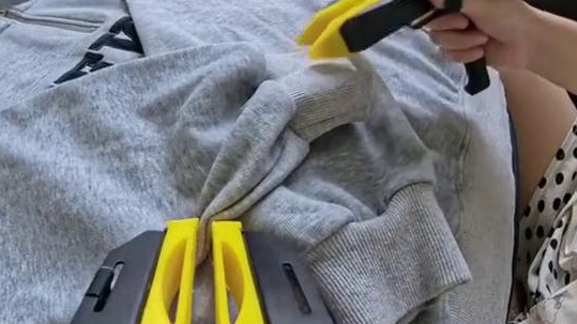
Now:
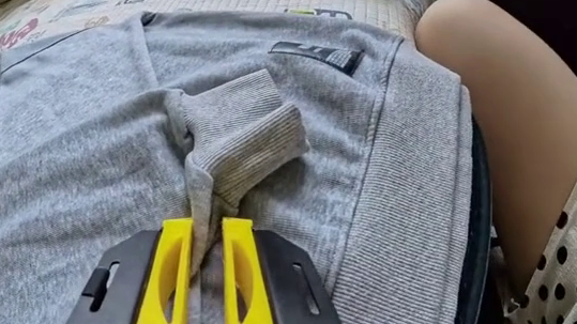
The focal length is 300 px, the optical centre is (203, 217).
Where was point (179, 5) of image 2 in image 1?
out of view
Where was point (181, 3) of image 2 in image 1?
out of view
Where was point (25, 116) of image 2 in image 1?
out of view
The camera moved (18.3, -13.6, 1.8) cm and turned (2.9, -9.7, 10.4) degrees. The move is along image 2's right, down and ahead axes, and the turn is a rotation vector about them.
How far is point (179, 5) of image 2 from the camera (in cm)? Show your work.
In image 1: out of view, so can't triangulate
Depth by eye ≈ 37.6 cm
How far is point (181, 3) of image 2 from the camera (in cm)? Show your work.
In image 1: out of view, so can't triangulate
Depth by eye ≈ 37.9 cm
